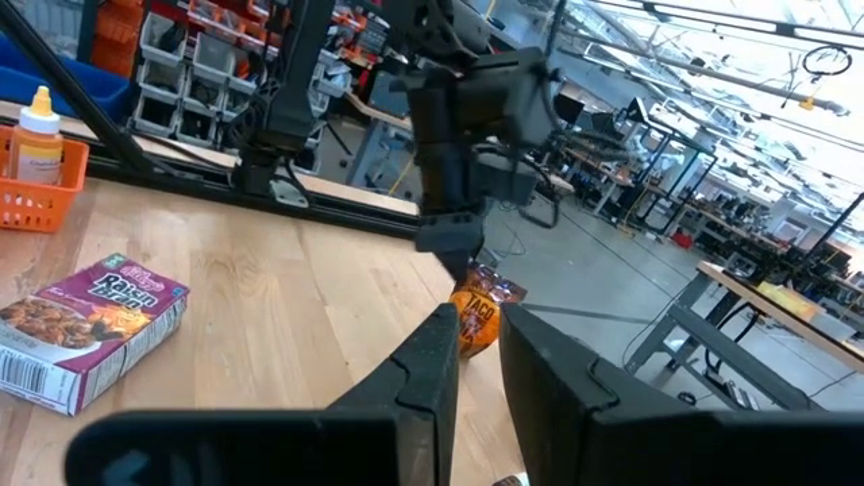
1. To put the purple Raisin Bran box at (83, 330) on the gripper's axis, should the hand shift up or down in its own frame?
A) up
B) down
B
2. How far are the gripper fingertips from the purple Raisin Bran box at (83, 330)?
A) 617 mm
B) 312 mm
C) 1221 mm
B
